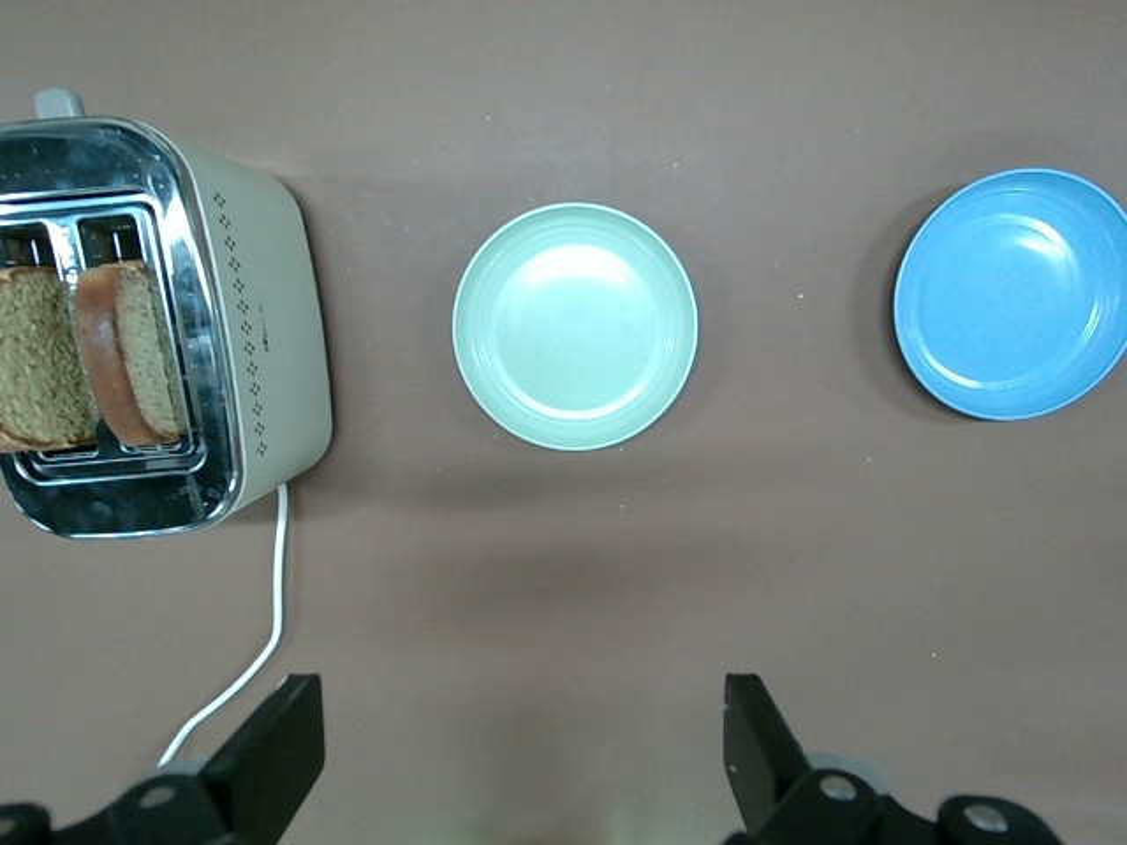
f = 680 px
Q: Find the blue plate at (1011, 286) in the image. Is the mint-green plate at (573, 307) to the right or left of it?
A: left
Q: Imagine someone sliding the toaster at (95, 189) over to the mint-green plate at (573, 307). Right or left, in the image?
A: right
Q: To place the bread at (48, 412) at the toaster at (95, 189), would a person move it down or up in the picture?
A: up
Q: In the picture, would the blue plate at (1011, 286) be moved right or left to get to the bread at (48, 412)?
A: left
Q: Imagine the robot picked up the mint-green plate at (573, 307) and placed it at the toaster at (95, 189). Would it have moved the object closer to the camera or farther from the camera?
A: closer
